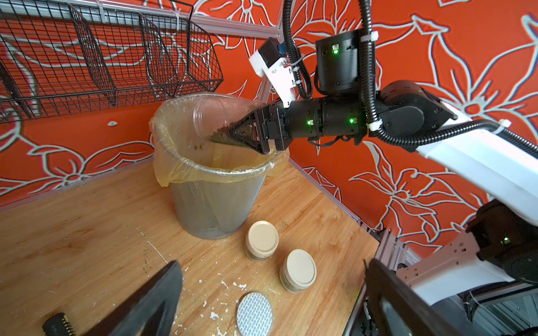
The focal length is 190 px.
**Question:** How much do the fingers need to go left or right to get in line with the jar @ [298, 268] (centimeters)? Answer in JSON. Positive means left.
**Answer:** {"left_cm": -6.2}

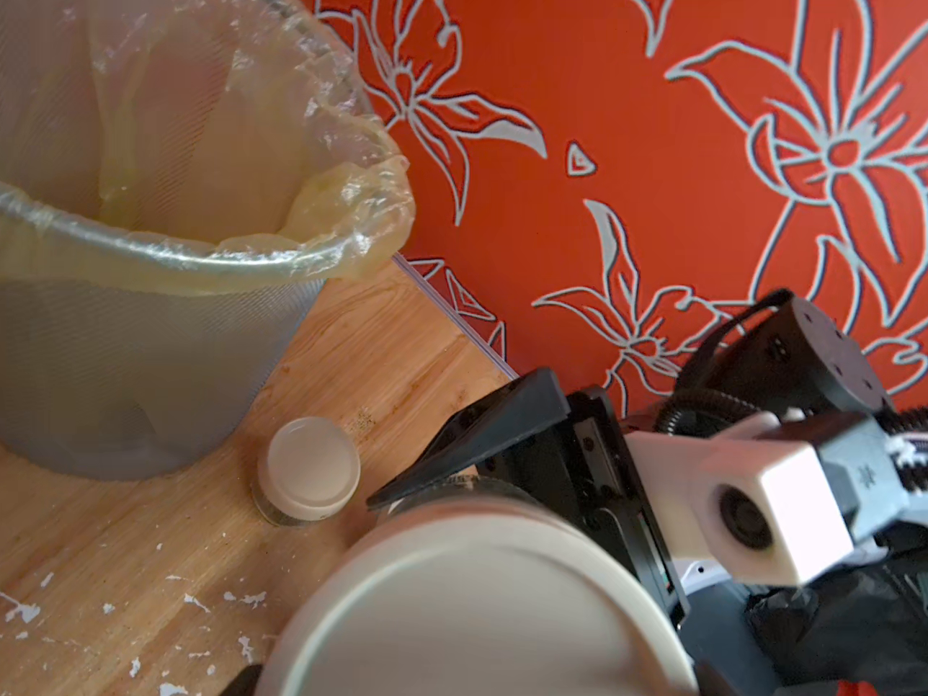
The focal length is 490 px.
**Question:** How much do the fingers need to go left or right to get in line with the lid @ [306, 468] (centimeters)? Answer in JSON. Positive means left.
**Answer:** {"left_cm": 14.2}

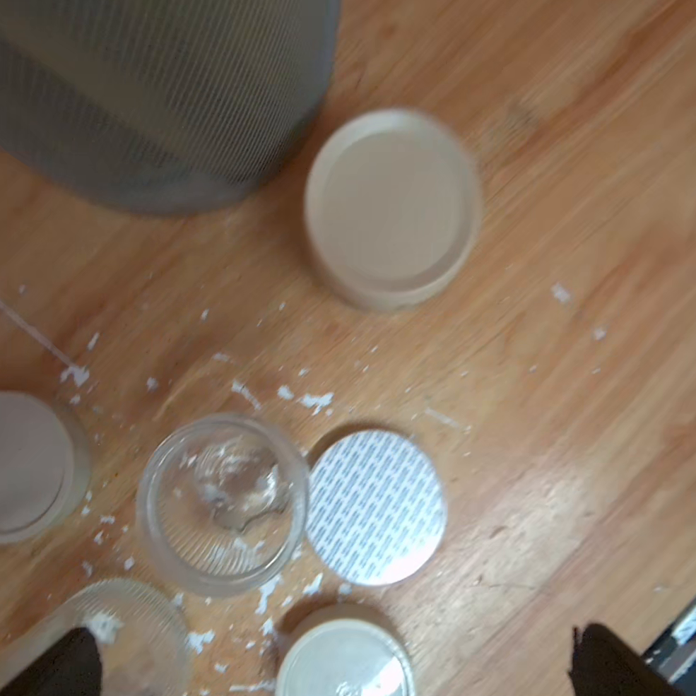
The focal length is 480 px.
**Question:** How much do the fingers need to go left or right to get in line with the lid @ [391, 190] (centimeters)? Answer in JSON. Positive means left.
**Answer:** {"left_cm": -2.7}

